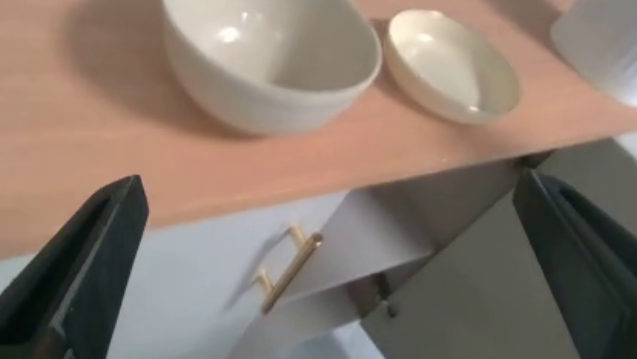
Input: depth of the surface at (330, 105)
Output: 0.293 m
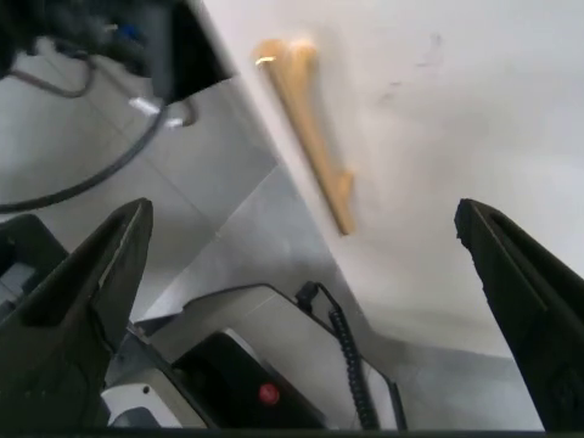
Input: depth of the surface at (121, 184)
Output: 0.763 m
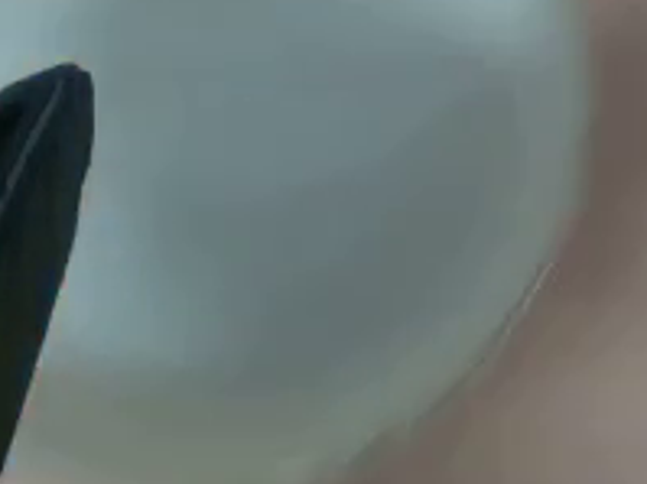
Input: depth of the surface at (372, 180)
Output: 0.217 m
